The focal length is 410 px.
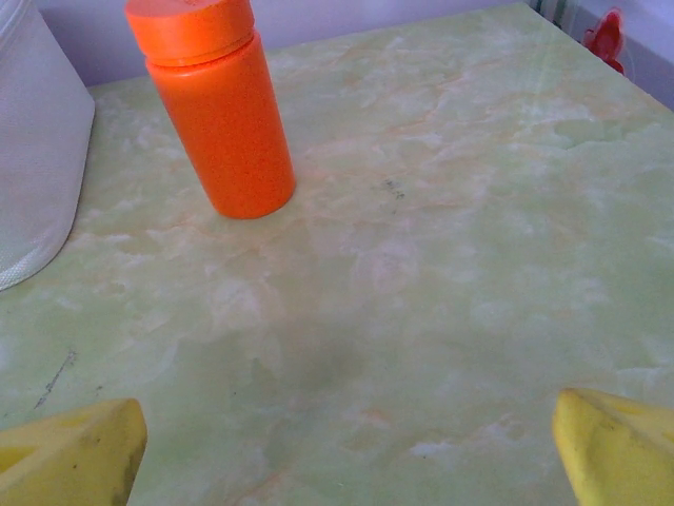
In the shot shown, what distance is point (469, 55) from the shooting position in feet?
1.091

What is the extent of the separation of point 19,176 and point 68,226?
1.58 inches

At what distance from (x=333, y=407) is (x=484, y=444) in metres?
0.057

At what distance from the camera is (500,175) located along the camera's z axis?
0.775 feet

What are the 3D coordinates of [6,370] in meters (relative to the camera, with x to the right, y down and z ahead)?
(-0.154, 0.054, 0.188)

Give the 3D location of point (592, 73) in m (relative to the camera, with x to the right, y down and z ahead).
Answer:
(0.184, -0.132, 0.296)

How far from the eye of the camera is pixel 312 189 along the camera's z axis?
24.6cm

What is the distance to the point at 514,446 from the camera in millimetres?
145

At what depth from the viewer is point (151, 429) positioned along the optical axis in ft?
0.535

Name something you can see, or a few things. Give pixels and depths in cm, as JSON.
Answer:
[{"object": "orange bottle", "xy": [216, 111], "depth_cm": 18.2}, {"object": "white box", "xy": [32, 158], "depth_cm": 22.3}]

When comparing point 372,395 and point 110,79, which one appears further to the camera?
point 110,79

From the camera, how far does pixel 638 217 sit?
0.673 feet

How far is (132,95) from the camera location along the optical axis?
355mm

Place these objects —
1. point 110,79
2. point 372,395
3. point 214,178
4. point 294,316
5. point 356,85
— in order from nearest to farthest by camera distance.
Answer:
point 372,395
point 294,316
point 214,178
point 356,85
point 110,79

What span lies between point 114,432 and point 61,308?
0.158m

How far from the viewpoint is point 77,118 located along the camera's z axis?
295mm

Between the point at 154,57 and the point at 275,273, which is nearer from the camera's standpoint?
the point at 154,57

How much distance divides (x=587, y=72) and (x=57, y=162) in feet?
1.201
